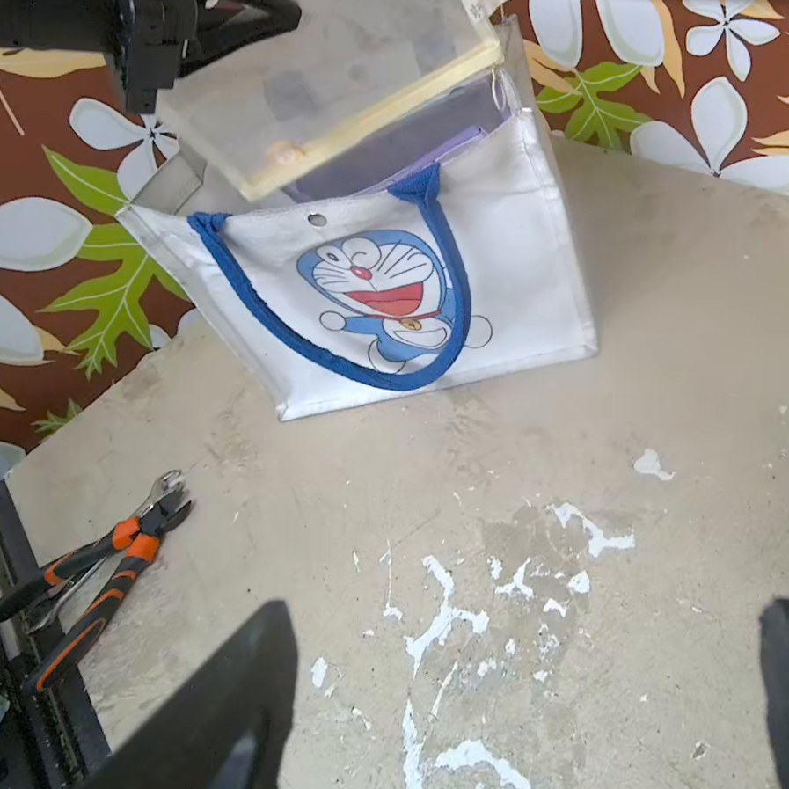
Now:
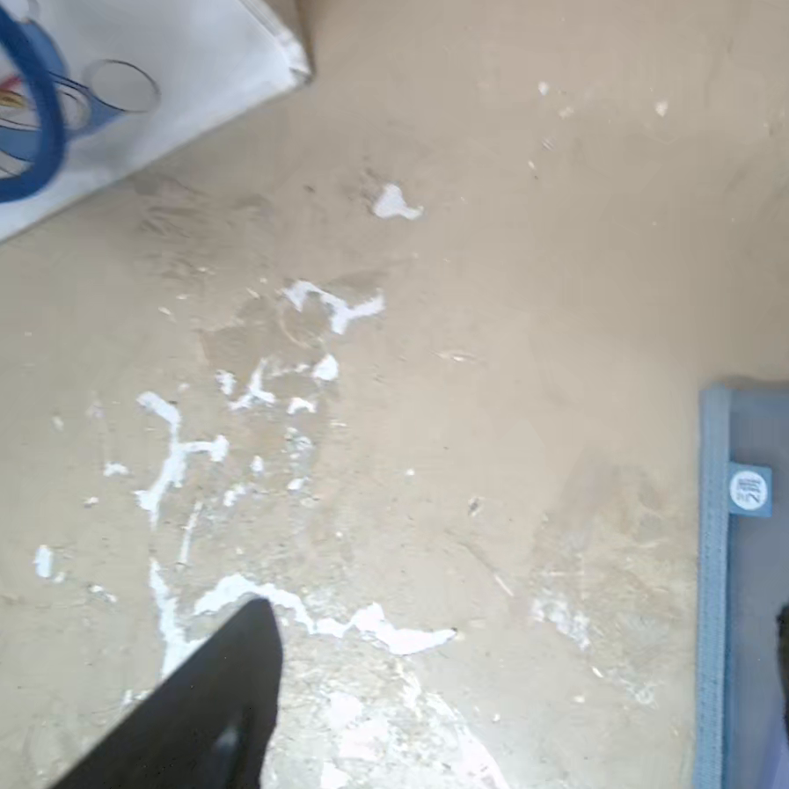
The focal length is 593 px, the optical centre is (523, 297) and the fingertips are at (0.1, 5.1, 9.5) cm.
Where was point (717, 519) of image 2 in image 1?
out of view
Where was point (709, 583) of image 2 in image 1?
out of view
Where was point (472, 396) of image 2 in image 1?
[706, 646]
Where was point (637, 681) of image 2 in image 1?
out of view
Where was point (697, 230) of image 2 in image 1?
out of view
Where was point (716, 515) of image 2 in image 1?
out of view
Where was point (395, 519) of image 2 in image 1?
[625, 738]
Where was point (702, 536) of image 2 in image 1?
out of view
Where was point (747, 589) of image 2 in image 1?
out of view
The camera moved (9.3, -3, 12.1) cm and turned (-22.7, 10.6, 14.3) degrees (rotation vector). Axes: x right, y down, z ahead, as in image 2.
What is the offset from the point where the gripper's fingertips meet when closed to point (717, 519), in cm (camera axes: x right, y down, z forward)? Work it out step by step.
In image 1: out of view, so can't triangulate
Depth by eye: about 25.8 cm
Right of the camera: about 8.4 cm
Down from the camera: about 9.0 cm
From the fingertips = (right, down, depth) - fingertips = (8.4, 9.0, 25.8) - (0.1, 5.1, 9.5) = (8.3, 3.9, 16.3) cm
Would closing now pinch that exact spot? no
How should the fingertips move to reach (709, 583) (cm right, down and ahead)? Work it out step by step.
In image 1: out of view, so can't triangulate
Depth by eye: about 25.3 cm
Right of the camera: about 7.9 cm
Down from the camera: about 11.4 cm
From the fingertips = (right, down, depth) - fingertips = (7.9, 11.4, 25.3) - (0.1, 5.1, 9.5) = (7.8, 6.3, 15.8) cm
Would closing now pinch that exact spot? no
